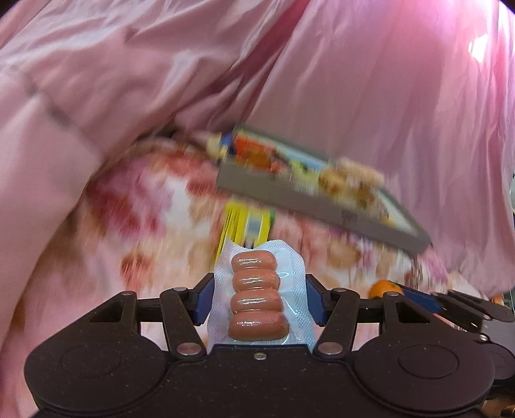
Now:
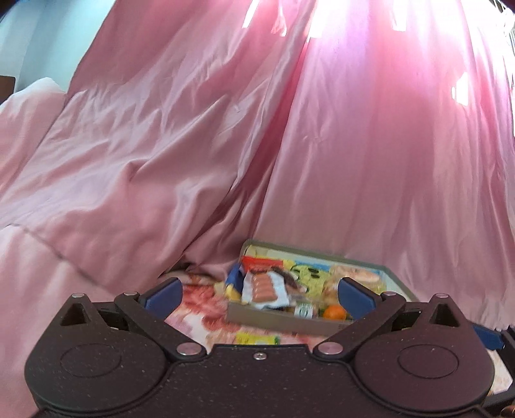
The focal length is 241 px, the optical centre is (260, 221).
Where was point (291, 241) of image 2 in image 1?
[286, 132]
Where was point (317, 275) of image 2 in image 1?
[309, 173]
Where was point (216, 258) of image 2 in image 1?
[206, 131]
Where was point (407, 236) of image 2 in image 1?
[401, 158]
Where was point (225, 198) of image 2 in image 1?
[224, 74]
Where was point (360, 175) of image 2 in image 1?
[367, 82]
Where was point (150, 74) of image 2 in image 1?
out of view
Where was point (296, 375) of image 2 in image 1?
on the gripper
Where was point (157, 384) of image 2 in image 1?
on the gripper
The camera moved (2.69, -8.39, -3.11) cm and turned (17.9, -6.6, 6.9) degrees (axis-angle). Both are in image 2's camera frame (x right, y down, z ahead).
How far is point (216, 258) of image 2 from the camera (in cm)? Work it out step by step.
Same point in image 1: (206, 131)
Lens distortion: too large to triangulate
Estimated depth ≈ 42.4 cm
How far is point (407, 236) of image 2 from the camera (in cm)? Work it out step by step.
Same point in image 1: (401, 158)
Lens distortion: too large to triangulate
Estimated depth ≈ 55.4 cm
